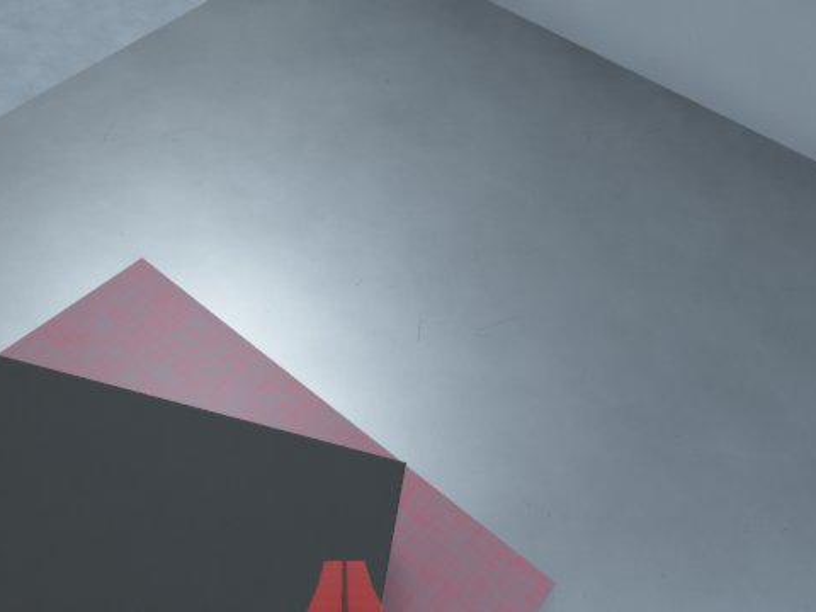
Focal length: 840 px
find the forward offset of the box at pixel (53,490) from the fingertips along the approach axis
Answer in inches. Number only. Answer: 6
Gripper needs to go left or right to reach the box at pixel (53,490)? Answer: left
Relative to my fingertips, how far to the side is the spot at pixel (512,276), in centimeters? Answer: 10 to the right
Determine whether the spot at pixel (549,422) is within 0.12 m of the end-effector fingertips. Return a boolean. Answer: False
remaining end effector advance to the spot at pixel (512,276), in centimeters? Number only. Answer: 33
